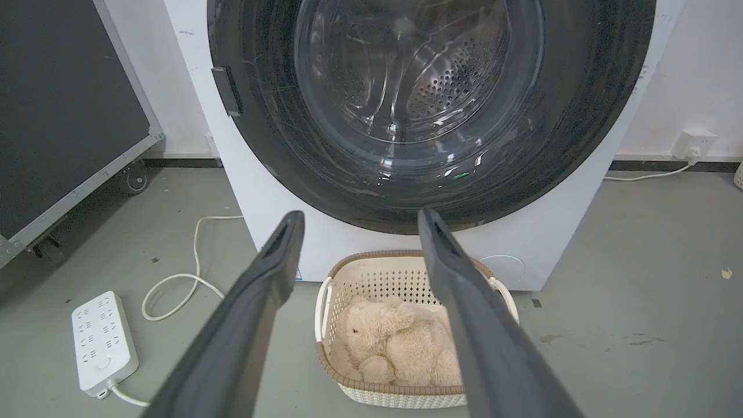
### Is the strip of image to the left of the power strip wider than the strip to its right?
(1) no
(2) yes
(1)

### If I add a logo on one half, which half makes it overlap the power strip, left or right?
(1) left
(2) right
(1)

